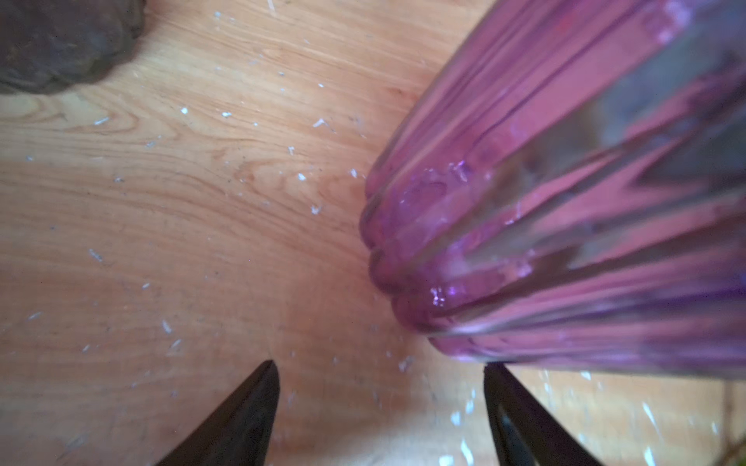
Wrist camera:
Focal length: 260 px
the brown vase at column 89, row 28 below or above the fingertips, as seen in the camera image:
Above.
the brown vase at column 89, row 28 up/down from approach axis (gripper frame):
108 mm up.
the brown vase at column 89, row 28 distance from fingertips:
180 mm.
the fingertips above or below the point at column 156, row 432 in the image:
Above.
